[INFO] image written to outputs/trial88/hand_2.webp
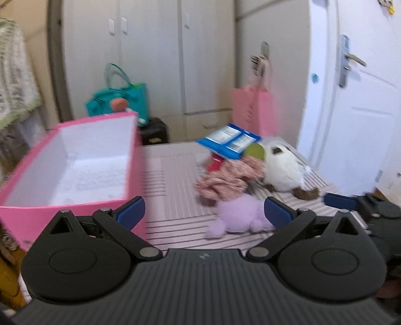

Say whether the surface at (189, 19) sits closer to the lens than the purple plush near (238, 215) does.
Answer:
Nope.
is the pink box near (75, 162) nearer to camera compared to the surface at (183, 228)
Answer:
Nope.
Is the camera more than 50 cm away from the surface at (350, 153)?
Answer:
Yep.
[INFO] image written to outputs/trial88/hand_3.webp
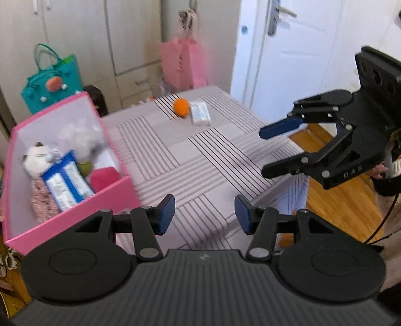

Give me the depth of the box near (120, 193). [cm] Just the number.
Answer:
20.3
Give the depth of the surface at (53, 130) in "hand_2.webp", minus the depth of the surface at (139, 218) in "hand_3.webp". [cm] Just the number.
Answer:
23.0
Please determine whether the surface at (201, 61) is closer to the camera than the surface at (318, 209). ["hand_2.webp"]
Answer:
Nope.
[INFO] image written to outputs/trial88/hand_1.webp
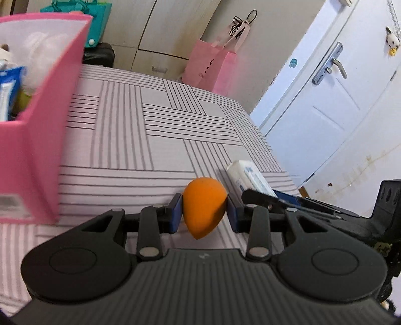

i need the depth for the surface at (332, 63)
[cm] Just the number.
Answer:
54.4
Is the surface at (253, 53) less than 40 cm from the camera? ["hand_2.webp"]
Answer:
Nope.
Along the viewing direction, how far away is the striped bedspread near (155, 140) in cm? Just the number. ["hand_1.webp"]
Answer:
25.0
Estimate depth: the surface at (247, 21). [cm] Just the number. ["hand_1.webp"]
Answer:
68.4
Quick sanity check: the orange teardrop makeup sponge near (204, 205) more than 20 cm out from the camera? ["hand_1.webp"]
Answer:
Nope.
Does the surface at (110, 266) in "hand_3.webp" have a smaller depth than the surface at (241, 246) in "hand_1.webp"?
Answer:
Yep.
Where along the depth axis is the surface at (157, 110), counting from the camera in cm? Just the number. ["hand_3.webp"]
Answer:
48.8
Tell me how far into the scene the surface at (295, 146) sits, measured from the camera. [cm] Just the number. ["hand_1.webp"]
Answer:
92.5
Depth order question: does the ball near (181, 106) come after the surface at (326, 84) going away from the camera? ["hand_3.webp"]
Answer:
Nope.
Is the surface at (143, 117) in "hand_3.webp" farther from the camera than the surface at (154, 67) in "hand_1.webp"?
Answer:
Nope.
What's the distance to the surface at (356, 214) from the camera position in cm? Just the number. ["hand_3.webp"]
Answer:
95.8
